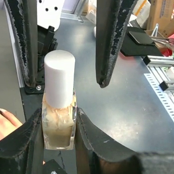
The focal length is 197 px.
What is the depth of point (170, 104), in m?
0.665
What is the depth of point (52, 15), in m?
0.412
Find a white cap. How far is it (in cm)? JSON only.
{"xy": [59, 77], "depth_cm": 9.5}
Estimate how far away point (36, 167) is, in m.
0.093
